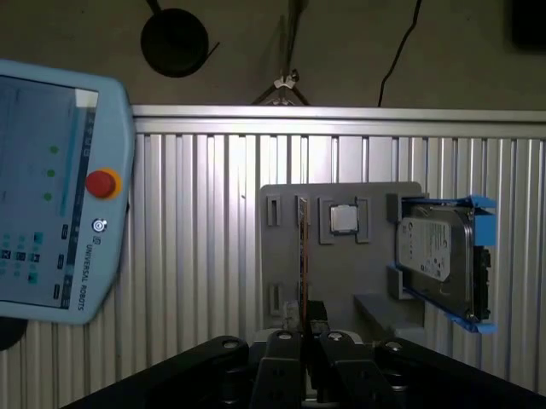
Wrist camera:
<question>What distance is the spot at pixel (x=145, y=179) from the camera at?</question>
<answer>42.3 centimeters.</answer>
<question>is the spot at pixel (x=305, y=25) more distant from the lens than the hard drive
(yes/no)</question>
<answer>Yes.</answer>
